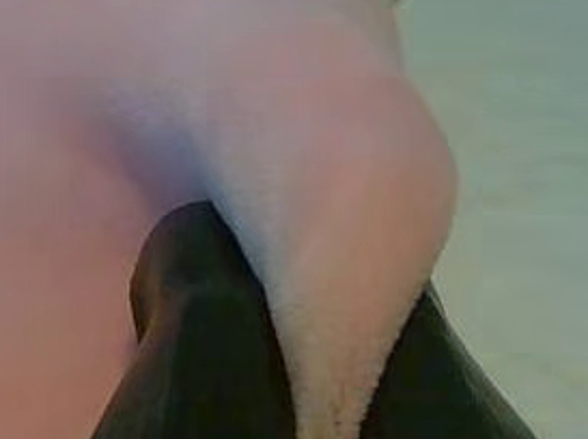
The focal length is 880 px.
Depth estimate for the surface at <574, 192>, please. In centimeters, please. Number only.
=> 61.5
Using depth, how far is the surface at <210, 278> from the surface at <1, 134> in centimeters? Number only.
=> 5.4
ok so the surface at <1, 134> and the surface at <210, 278>, which one is further away from the camera in this shot
=> surface at <1, 134>
Report the point-to-point distance between the surface at <52, 82> and the surface at <100, 183>. In centimeters, please. Number only.
=> 1.5
hey which is further back, the surface at <52, 82> or the surface at <289, 369>
=> surface at <52, 82>
Let me know the depth of the surface at <95, 22>. In centimeters, please. Number only.
=> 10.7
Estimate the real-world distance between the surface at <95, 22> and the surface at <574, 192>. In centimeters, please. Number only.
=> 55.1
I'd like the distance from the camera to the surface at <100, 183>. In centimeters, please. Number only.
=> 10.6
